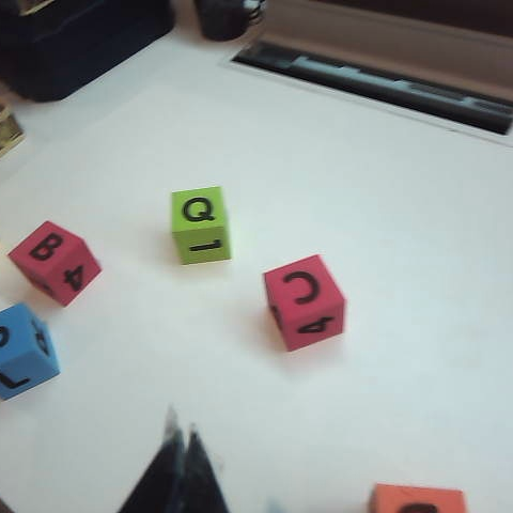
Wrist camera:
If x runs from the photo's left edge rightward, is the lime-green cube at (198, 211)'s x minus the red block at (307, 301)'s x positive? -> no
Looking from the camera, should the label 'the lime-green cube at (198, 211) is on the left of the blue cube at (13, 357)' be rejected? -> yes
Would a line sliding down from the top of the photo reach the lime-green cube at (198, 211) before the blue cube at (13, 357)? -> yes
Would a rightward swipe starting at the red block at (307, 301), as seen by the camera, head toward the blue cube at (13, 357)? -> no
